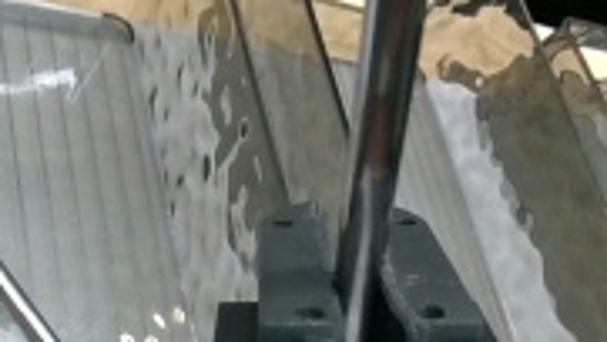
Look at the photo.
(1) Is the gap between the camera and the point at (x=78, y=192) smaller than 400mm?
Solution: Yes.
(2) Could you figure out which of the point at (x=310, y=333) and the point at (x=8, y=286) is farther away?
Solution: I think the point at (x=8, y=286).
(3) Which is nearer in depth, the point at (x=551, y=48) or the point at (x=551, y=246)?
Solution: Looks like the point at (x=551, y=246).
(4) What's the depth of the point at (x=454, y=155) in this frame, in mm?
Solution: It's 418mm away.
(5) Is the point at (x=176, y=95) at less than 500mm from the camera?
Solution: Yes.
(6) What's the 3D distance the point at (x=551, y=48) to the point at (x=454, y=155), in mm?
Solution: Around 81mm.
